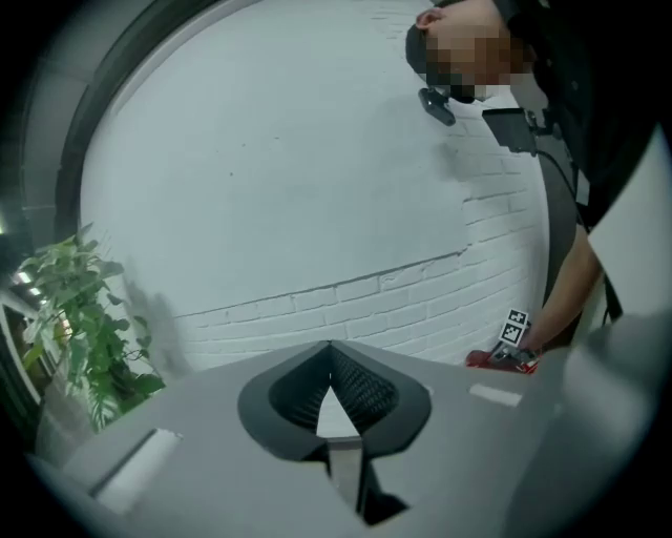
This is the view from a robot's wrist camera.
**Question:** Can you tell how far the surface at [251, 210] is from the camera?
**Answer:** Approx. 38.8 centimetres.

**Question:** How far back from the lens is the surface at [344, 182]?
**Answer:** Approx. 36.1 centimetres.

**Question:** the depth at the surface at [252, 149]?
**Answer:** Approx. 35.2 centimetres.

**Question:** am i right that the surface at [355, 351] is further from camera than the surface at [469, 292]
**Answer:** No.

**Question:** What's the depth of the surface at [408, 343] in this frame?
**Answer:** Approx. 44.2 centimetres.

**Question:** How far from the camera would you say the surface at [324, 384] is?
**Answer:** Approx. 9.6 centimetres.

